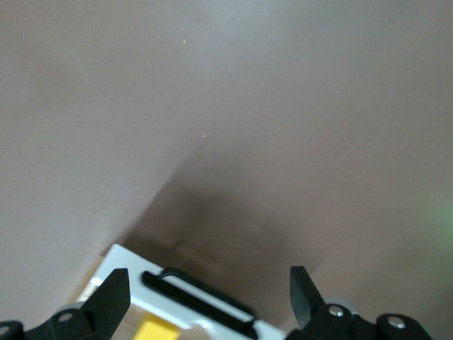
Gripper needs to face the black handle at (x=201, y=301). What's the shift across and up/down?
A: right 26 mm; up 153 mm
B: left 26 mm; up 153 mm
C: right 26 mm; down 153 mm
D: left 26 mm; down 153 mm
D
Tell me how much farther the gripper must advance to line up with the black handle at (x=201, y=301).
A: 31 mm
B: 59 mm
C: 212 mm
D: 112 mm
C
